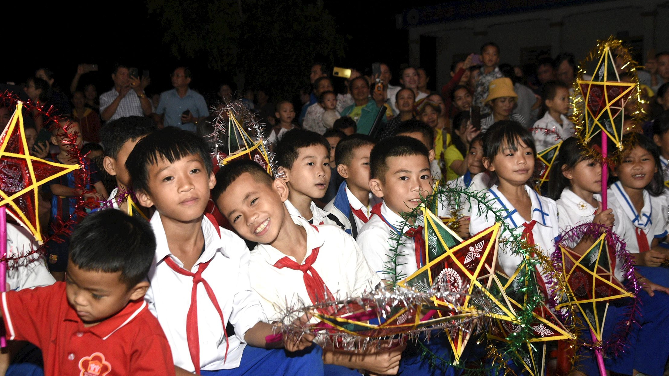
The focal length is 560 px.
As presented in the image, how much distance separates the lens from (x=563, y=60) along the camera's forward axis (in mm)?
6473

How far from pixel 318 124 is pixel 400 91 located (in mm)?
1058

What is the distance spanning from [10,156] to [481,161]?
108 inches

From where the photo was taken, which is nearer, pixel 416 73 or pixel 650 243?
pixel 650 243

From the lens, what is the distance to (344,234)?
2.16 meters

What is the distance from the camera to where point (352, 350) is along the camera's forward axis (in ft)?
5.26

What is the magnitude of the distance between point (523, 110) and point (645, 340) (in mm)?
3453

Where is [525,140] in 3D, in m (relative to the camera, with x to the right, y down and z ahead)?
(0.95, -0.24, 2.81)

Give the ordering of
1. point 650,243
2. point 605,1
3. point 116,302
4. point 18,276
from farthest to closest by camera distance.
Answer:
point 605,1 → point 650,243 → point 18,276 → point 116,302

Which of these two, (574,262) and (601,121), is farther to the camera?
(601,121)

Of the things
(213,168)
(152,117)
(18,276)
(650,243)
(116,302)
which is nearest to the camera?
(116,302)

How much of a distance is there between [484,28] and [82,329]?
12.5 metres

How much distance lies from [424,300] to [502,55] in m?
12.2

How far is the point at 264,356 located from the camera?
6.51ft

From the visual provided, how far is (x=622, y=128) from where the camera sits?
2.76 metres

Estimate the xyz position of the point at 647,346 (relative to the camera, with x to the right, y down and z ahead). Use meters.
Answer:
(1.58, 0.80, 2.83)

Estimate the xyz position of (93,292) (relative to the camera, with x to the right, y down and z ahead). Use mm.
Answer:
(-667, 291, 1549)

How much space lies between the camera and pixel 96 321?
1627mm

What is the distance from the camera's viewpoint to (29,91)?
5.42 m

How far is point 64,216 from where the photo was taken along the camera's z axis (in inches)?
109

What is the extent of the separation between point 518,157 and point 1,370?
233cm

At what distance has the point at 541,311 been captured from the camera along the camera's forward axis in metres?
1.90
